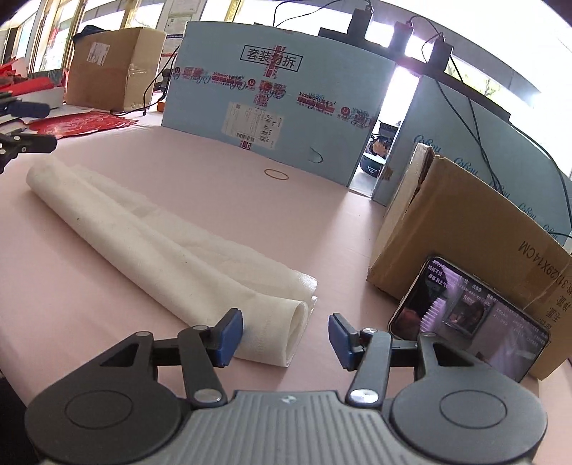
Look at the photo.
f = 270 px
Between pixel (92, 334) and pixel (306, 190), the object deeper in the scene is pixel (306, 190).
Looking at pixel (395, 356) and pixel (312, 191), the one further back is pixel (312, 191).
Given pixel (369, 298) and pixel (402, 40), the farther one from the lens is pixel (402, 40).
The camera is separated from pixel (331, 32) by 40 cm.
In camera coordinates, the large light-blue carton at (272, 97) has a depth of 48 cm.
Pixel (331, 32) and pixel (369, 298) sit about 51 cm from each other.
